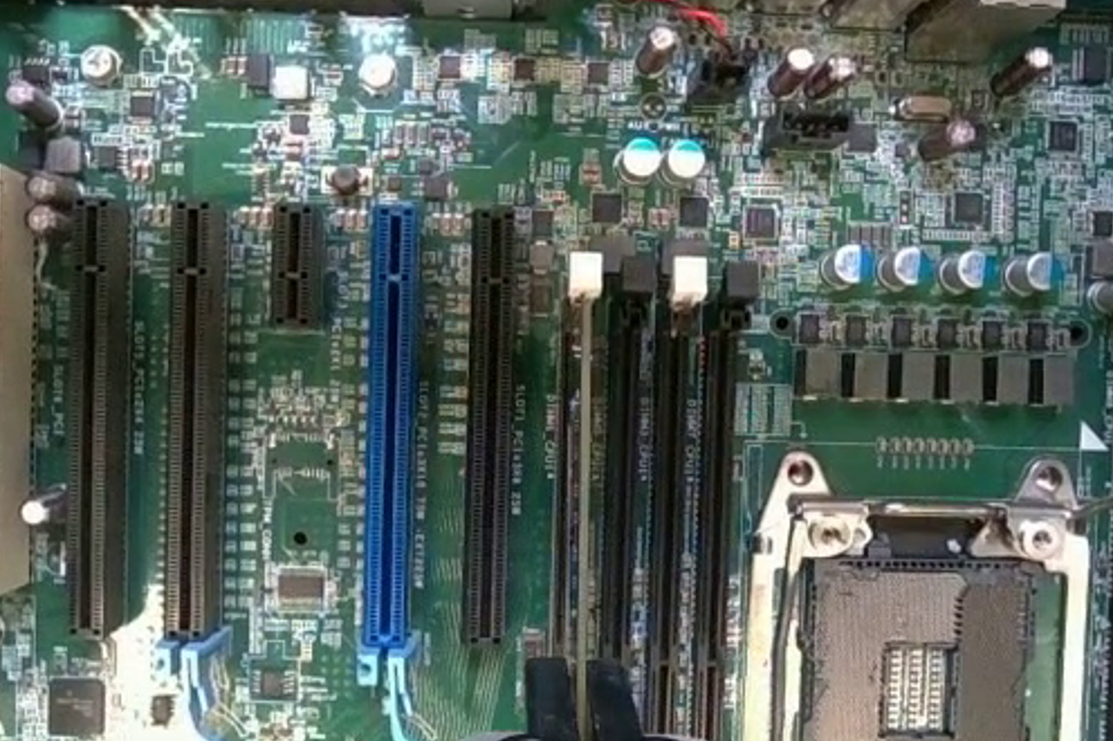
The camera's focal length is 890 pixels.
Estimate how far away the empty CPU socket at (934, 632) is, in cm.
20.0
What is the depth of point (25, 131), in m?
0.184
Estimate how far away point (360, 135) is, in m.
0.188
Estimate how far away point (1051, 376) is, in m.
0.188
